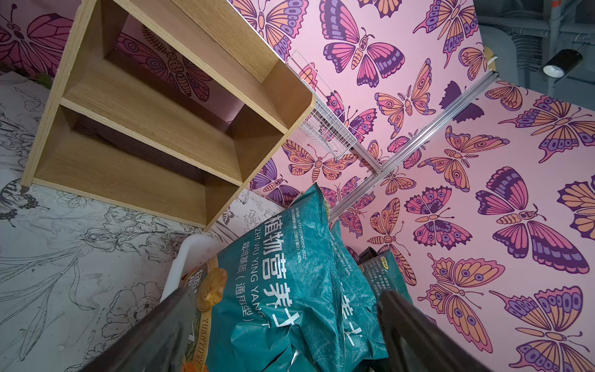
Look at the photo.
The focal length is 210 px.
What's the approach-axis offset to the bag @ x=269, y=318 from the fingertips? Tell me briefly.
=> 8.0 cm in the pointing direction.
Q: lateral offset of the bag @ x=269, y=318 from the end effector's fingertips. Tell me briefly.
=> Roughly 2.0 cm to the left for the bag @ x=269, y=318.
